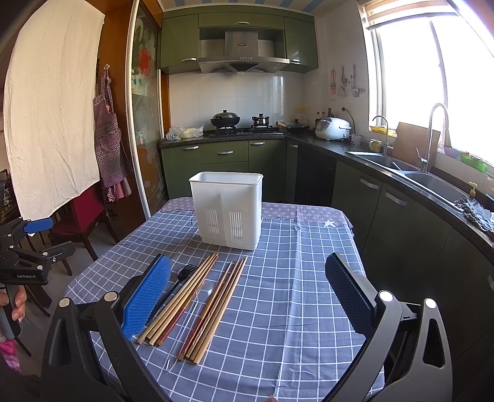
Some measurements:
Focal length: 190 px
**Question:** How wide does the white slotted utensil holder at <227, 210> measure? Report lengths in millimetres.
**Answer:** 143 mm.

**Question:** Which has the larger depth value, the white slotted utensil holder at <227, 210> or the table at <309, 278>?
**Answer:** The white slotted utensil holder.

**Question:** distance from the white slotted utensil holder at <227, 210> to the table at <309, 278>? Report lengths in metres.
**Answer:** 0.209 m.

